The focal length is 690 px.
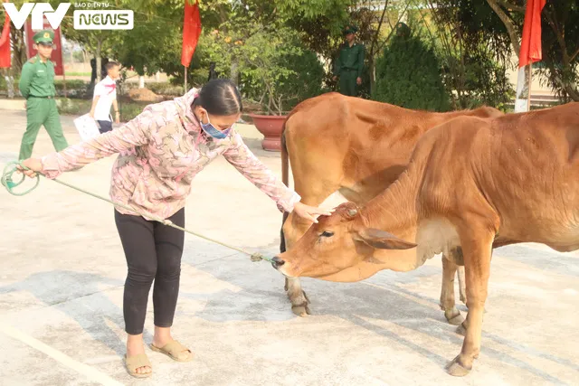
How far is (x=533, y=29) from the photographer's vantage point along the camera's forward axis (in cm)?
1031

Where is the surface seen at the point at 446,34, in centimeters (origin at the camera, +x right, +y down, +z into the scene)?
(321, -323, 1417)

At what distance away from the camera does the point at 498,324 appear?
16.0 ft

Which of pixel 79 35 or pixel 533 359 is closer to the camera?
pixel 533 359

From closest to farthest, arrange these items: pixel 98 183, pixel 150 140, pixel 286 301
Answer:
pixel 150 140
pixel 286 301
pixel 98 183

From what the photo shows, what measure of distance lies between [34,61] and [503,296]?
759 cm

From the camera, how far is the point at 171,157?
383cm

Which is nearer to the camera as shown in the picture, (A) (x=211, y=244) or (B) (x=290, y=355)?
(B) (x=290, y=355)

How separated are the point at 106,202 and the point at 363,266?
5.00 m

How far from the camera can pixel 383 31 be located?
18984mm

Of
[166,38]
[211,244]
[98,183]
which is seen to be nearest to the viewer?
[211,244]

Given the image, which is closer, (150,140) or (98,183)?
(150,140)

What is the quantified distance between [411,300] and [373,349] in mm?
1062

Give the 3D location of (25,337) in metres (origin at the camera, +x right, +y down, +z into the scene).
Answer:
(-1.71, 0.94, 4.50)

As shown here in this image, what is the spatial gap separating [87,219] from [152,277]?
12.9ft

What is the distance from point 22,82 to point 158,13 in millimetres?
7582

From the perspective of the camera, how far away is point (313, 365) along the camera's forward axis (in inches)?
165

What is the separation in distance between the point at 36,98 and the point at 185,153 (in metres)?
7.18

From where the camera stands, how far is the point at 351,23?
15.6 meters

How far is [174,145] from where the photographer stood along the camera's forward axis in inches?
150

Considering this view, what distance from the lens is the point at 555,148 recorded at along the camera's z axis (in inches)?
158

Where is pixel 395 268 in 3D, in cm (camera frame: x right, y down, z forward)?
(67, 47, 438)

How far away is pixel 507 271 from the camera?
6.11m
